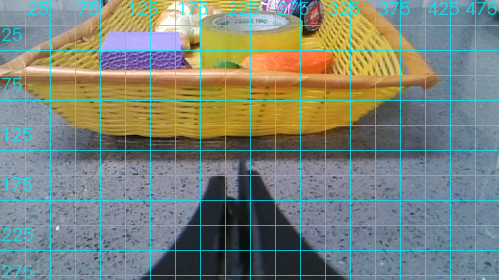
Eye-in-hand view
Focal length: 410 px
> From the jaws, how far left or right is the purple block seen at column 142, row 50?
6.8 centimeters to the left
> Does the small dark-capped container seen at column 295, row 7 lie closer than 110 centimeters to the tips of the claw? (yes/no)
yes
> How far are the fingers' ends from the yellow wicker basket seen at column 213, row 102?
16.5 centimeters
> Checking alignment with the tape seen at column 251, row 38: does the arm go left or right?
right
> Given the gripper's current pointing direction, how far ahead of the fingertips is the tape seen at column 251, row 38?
28.7 centimeters
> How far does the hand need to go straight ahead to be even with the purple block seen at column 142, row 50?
19.8 centimeters
